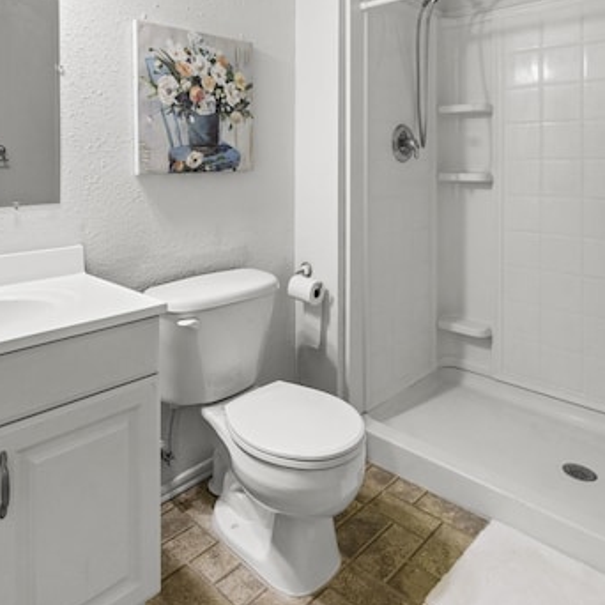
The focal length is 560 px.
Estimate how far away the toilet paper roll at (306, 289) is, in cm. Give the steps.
Endpoints: (287, 284), (324, 294)
Actual size ≈ 14.6 cm
Size in the image = √((324 − 287)² + (294 − 284)²) = 38 px
Distance from the camera = focal length × actual size / size in the image = 560 × 14.6 / 38 = 215.2 cm
